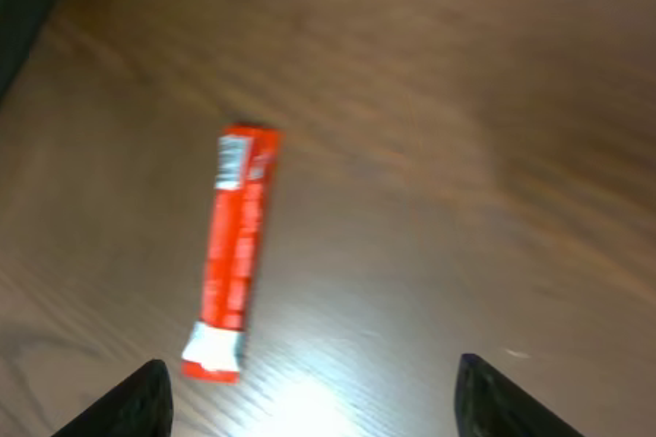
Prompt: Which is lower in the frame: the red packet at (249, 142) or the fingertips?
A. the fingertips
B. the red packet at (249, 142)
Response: A. the fingertips

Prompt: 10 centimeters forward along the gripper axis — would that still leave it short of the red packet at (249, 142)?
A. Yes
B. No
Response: A. Yes

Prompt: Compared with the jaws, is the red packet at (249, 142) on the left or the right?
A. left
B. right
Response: A. left

